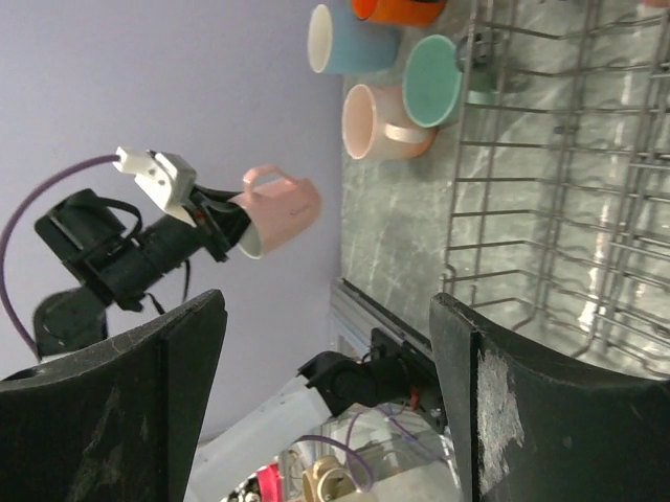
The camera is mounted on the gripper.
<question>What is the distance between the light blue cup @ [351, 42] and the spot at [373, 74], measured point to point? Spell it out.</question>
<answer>eleven centimetres</answer>
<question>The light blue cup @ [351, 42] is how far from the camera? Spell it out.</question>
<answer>fifty-two centimetres</answer>
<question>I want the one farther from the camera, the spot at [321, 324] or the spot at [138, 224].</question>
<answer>the spot at [321, 324]</answer>
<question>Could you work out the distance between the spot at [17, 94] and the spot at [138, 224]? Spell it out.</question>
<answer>thirty-one centimetres</answer>
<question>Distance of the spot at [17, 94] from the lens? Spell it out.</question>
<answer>fifty-eight centimetres</answer>
